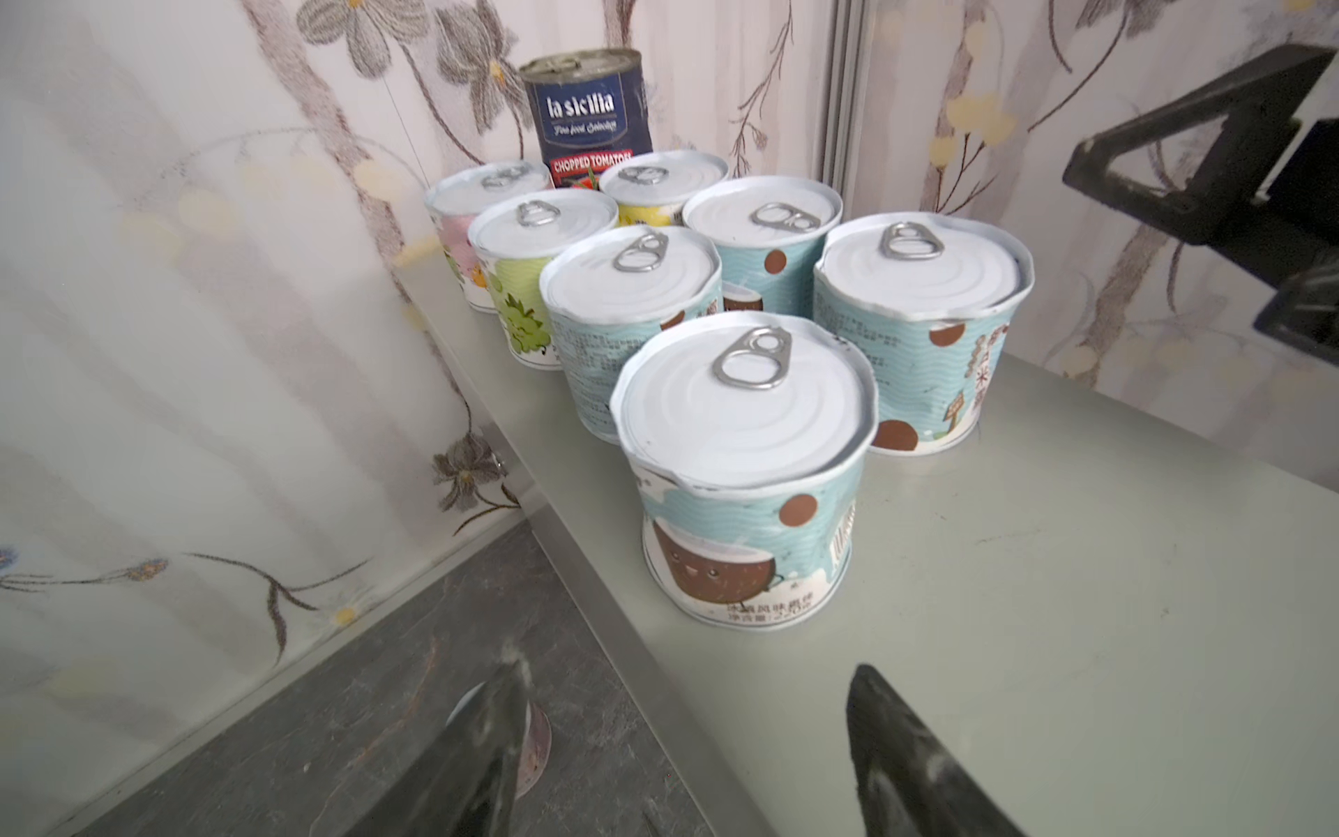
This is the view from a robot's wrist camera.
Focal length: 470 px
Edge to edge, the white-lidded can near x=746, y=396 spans 59 mm.
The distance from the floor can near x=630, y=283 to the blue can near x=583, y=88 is 146 mm.
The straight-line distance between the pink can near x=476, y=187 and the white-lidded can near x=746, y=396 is 242 mm.
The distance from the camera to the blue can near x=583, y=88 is 259 mm.
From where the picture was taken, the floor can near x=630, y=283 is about 184 mm away.
